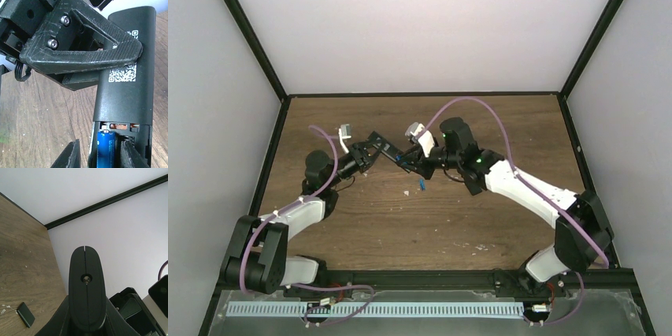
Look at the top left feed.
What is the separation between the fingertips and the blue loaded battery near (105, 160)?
The straight-line distance between the gripper tips and the blue loaded battery near (105, 160) is 0.2 inches.

